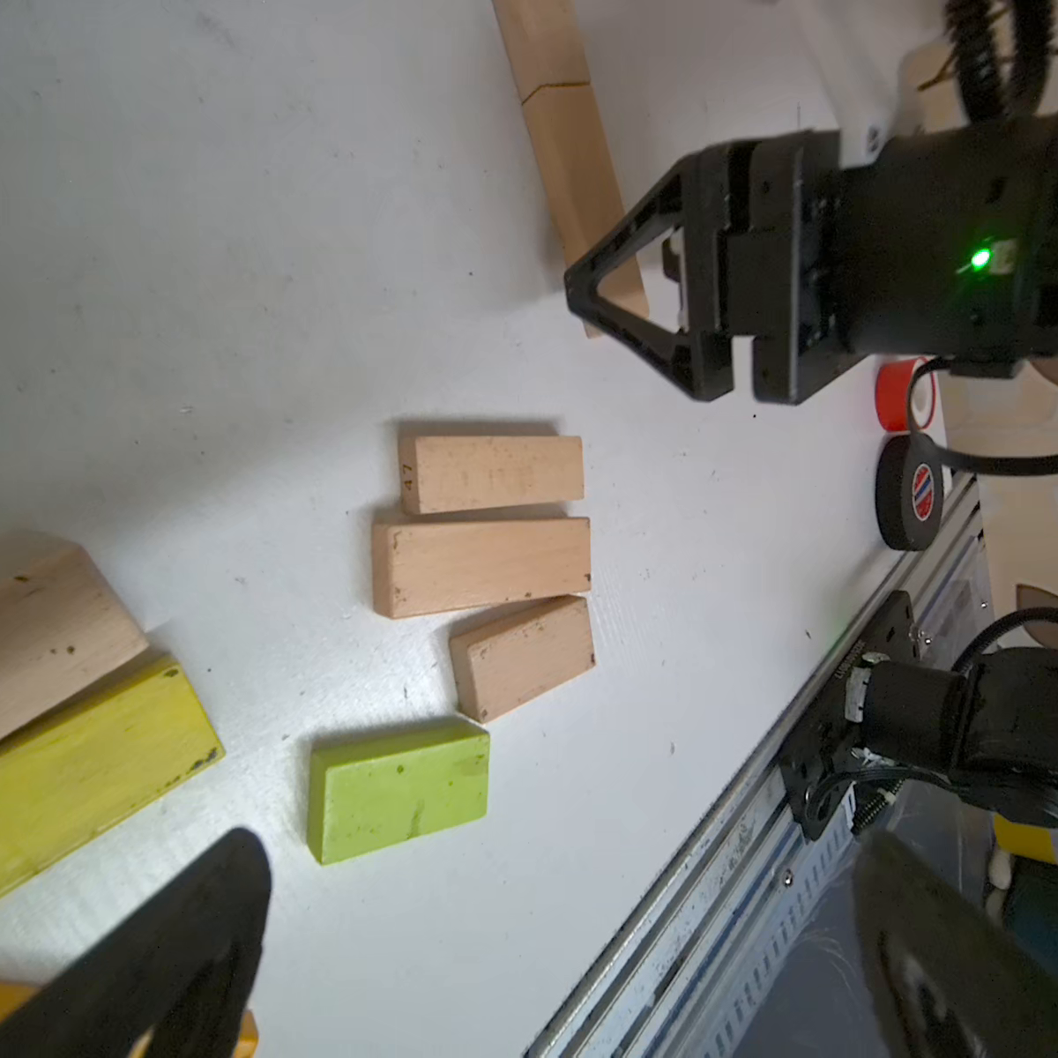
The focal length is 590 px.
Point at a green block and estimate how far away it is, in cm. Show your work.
Position in the image: (397, 787)
Edges: (310, 806), (487, 773)
Apparent size = √((487 − 310)² + (806 − 773)²) = 180 px
True size ≈ 6.0 cm
Distance = focal length × true size ÷ apparent size = 590 × 6.0 ÷ 180 = 19.7 cm
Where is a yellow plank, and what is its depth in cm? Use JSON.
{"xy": [137, 718], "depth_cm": 15.0}
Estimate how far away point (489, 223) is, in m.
0.227
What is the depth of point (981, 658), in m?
0.367
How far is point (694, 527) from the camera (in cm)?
31.1
